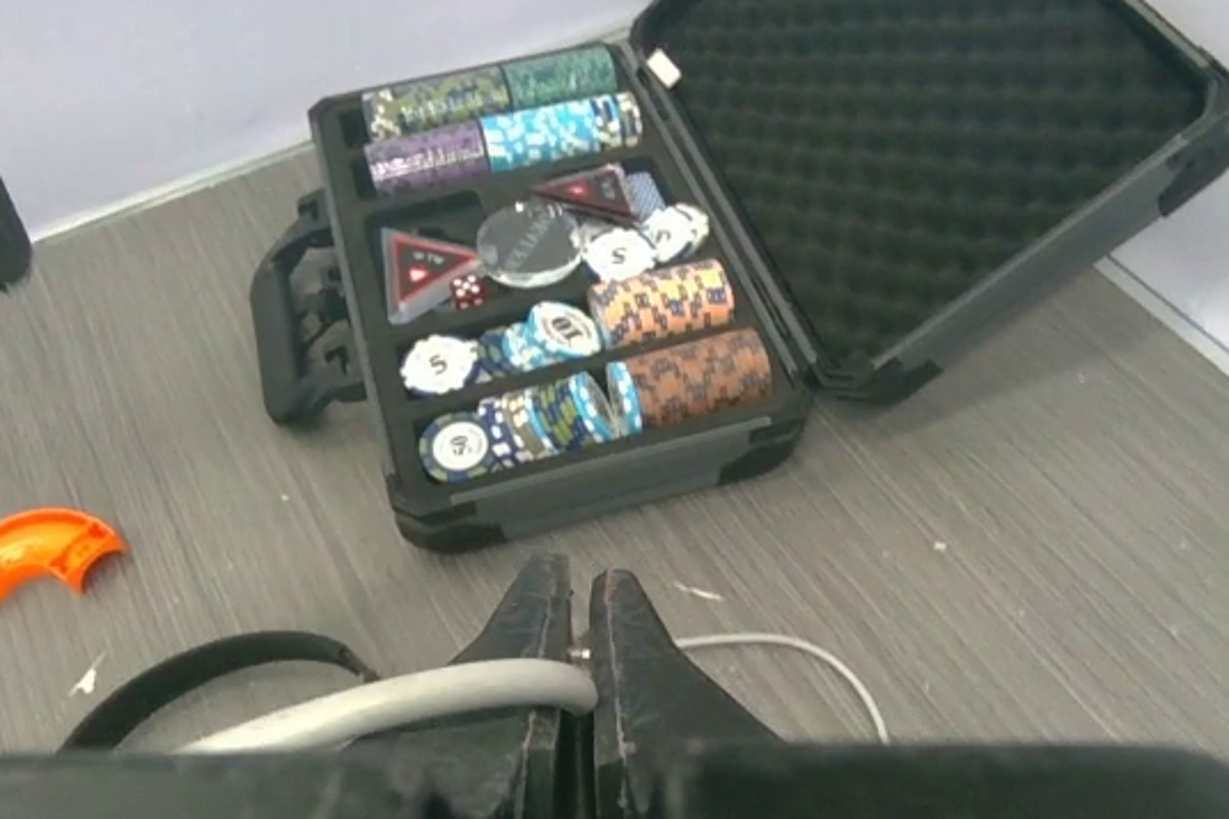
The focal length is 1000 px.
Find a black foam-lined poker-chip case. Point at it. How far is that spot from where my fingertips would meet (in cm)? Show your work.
Where the fingertips would meet: at (580, 589), depth: about 14.9 cm
Black foam-lined poker-chip case: at (932, 111), depth: about 51.1 cm
Ahead = object depth - fingertip depth = 51.1 - 14.9 = 36.2 cm
Right of the fingertips: about 17.5 cm
Down from the fingertips: about -20.3 cm
Straight-line distance = sqrt(ahead^2 + right^2 + down^2) = sqrt(36.2^2 + 17.5^2 + (-20.3)^2) = 45.0 cm
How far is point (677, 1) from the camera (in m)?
0.644
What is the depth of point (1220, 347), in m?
0.577
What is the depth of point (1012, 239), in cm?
46.2
